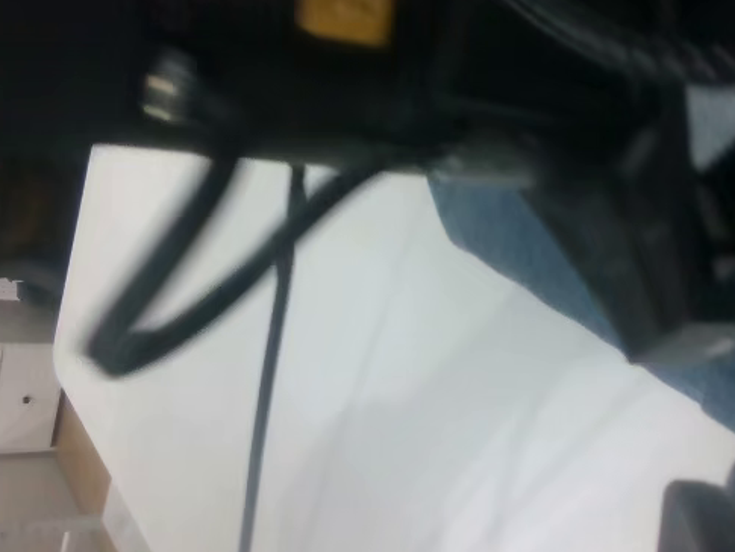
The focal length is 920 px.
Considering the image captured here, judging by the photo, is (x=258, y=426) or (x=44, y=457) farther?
(x=44, y=457)

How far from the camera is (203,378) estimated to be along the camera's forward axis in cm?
59.5

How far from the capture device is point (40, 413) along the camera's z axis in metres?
3.74

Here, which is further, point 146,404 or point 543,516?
point 146,404

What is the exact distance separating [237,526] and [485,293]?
249 mm

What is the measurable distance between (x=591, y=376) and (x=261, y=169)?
281 mm

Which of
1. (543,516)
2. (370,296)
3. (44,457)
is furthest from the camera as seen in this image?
(44,457)

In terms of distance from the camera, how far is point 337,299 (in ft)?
1.57

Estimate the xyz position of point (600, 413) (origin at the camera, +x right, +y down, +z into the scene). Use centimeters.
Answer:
(8.5, 5.0, 33.3)

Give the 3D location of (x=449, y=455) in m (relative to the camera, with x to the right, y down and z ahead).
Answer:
(0.035, 0.078, 0.397)

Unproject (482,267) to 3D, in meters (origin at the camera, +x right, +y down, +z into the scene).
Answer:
(0.049, -0.004, 0.389)

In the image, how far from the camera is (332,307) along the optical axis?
0.48m

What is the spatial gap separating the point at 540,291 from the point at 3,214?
173.9 centimetres

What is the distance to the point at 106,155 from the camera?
746 mm

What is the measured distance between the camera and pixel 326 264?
490 mm

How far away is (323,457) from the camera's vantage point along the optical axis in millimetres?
479

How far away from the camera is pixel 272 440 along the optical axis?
20.54 inches

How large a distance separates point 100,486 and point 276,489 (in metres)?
3.08

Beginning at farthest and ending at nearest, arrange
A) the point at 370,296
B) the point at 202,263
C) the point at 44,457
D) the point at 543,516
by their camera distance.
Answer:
the point at 44,457 → the point at 202,263 → the point at 370,296 → the point at 543,516

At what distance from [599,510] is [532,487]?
33mm

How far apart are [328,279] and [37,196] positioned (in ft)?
5.14

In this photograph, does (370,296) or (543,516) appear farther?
(370,296)

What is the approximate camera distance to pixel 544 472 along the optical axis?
35.3cm
